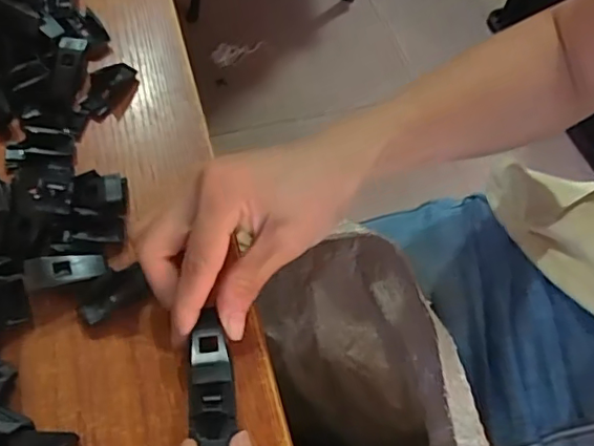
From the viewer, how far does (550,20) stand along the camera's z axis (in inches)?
14.93

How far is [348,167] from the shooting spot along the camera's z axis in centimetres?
28.8

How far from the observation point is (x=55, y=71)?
34.3 cm

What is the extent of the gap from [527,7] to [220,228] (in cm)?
112.8

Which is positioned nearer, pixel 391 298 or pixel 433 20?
pixel 391 298

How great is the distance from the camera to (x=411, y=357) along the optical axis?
40.0cm

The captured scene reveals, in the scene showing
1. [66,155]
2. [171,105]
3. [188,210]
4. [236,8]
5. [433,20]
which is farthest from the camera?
[433,20]

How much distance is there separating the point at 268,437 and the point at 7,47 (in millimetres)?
276

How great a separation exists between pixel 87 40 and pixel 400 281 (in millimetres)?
263

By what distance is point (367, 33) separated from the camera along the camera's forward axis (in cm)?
128.2

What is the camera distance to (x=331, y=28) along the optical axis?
4.067 feet

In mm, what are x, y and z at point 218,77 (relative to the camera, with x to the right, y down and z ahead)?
(-156, -287, 1127)

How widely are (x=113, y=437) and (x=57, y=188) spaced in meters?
0.136

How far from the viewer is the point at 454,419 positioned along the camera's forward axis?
35.4 cm

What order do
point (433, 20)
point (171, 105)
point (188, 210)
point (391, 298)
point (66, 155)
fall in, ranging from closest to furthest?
point (188, 210) < point (66, 155) < point (171, 105) < point (391, 298) < point (433, 20)

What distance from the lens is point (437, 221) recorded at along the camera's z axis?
47.3cm

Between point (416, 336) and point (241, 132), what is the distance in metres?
0.735

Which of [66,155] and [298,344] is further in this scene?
[298,344]

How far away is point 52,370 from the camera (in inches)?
10.76

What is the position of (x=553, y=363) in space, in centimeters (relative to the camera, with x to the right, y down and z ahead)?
(14.7, 8.2, 37.9)

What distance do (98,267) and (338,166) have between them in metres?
0.131

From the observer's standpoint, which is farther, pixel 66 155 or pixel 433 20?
pixel 433 20

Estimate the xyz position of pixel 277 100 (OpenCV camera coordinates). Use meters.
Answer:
(-0.043, -0.241, 1.146)
